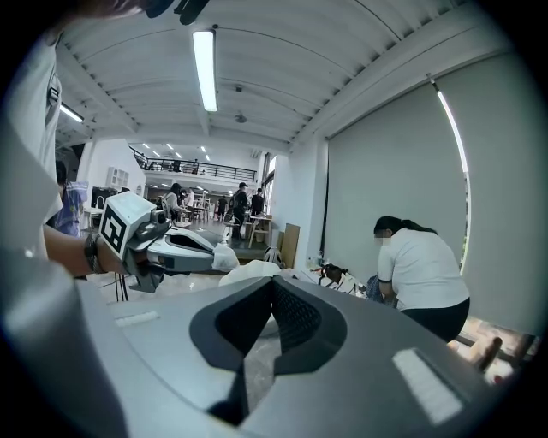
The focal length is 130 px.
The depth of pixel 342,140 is 171.9 cm.
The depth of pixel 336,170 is 184.9 cm.
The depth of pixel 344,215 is 163.5 cm.
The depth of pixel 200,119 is 186.5 cm.
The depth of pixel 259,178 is 513.4 cm.
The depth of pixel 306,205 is 220.5 cm.
